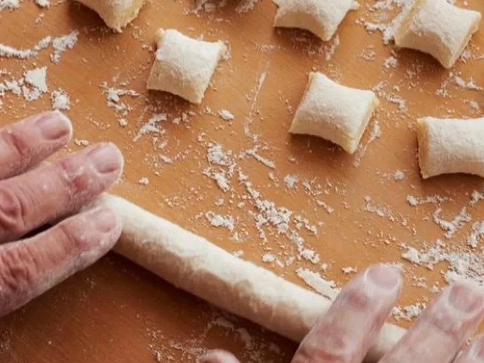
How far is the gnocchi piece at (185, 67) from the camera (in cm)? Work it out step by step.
Opposite edges: (157, 35), (224, 52)
Actual size ≈ 3.0 cm
Apparent size = √((224 - 157)² + (52 - 35)²) = 69 px
Focal length ≈ 1480 px
Depth = focal length × actual size / apparent size = 1480 × 3.0 / 69 = 64.3 cm
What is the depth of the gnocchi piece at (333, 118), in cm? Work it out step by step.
Opposite edges: (300, 100), (368, 125)
Actual size ≈ 3.1 cm
Apparent size = √((368 - 300)² + (125 - 100)²) = 72 px
Depth = focal length × actual size / apparent size = 1480 × 3.1 / 72 = 63.7 cm
